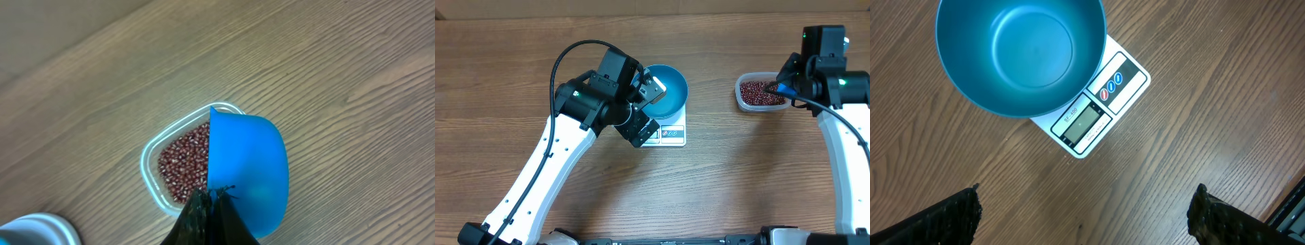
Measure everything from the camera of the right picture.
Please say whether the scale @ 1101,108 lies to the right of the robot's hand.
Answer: yep
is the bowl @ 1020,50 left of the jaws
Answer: yep
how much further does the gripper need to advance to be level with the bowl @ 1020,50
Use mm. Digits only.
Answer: 216
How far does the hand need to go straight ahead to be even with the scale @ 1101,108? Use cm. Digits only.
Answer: 20.6
